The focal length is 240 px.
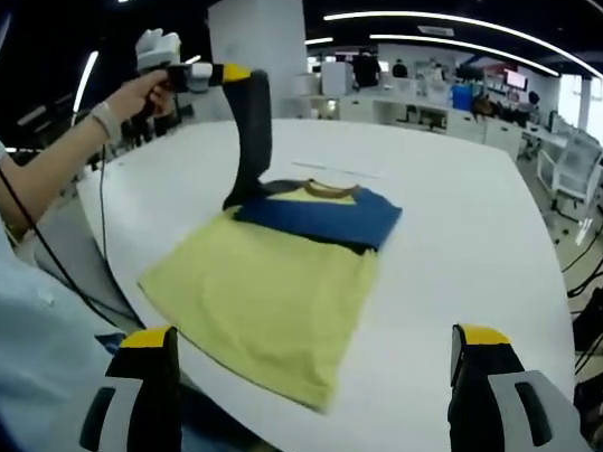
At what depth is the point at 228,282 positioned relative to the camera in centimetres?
33.5

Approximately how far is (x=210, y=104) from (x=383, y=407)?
2550 millimetres

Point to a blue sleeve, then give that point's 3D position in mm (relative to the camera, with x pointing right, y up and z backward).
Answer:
[318, 216], at (31, 18, -446)

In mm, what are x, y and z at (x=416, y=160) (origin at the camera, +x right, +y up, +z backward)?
(353, 203, -649)

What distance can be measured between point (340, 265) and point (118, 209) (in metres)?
0.73

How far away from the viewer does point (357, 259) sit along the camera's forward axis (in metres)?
0.34

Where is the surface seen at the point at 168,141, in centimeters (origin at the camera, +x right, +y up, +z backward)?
(-95.5, 59.7, -142.4)

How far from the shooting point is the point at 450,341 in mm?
214

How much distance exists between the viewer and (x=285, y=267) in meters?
0.35

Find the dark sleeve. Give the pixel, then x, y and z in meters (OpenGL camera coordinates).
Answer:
(253, 137), at (-0.083, 0.151, -0.379)

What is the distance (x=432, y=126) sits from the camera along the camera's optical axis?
3.64 meters

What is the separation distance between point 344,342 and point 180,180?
715 mm

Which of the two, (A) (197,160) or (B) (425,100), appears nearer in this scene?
(A) (197,160)

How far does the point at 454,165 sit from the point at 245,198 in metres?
0.62

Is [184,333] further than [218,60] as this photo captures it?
No

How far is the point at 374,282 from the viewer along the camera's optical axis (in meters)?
0.31

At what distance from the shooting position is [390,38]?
4.52m

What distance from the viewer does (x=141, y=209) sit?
58.5cm

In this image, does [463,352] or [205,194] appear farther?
[205,194]
